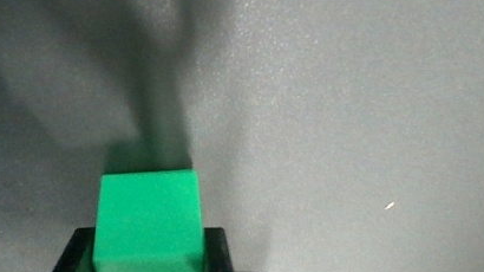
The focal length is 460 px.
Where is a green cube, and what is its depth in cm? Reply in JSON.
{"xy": [148, 237], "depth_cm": 14.2}
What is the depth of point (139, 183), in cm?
16.2
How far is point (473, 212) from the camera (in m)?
0.219
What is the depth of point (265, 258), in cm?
22.2
